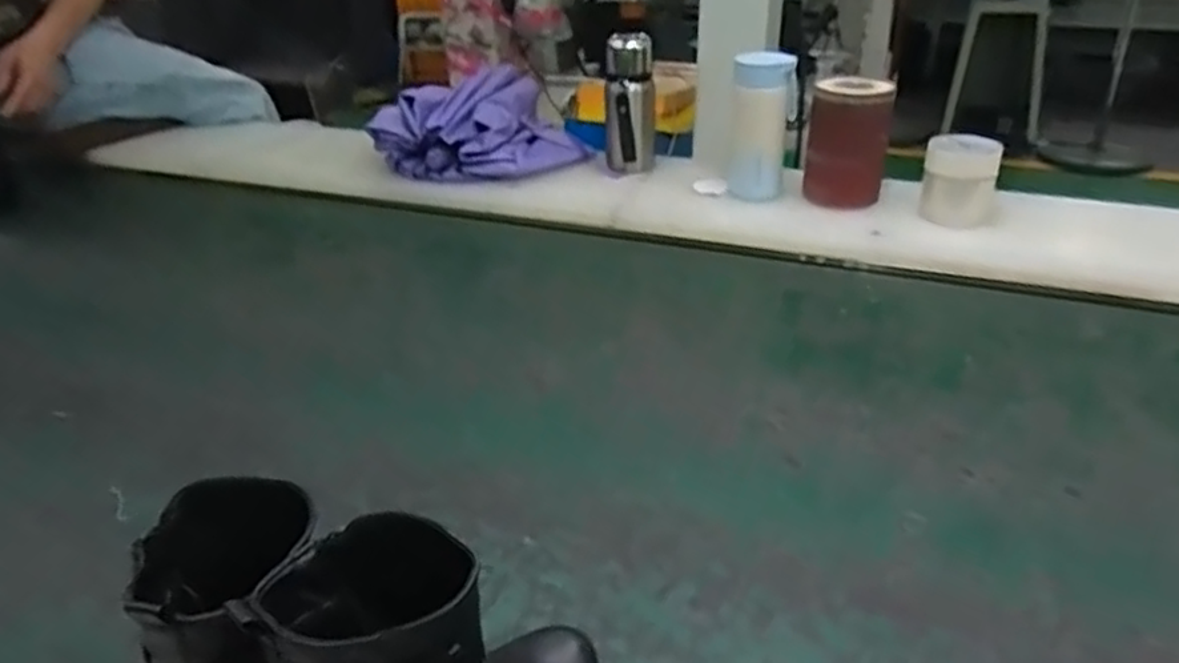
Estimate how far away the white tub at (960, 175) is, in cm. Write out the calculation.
Edge pixels: (960, 133), (960, 228)
Actual span ≈ 12.1 cm
Span in the image = 228 - 133 = 95 px
Focal length ≈ 830 px
Depth = focal length × actual span / span in the image = 830 × 12.1 / 95 = 105.7 cm
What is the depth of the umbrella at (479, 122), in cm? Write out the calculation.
Edge pixels: (365, 126), (594, 154)
Actual span ≈ 34.8 cm
Span in the image = √((594 - 365)² + (154 - 126)²) = 231 px
Depth = focal length × actual span / span in the image = 830 × 34.8 / 231 = 125.0 cm
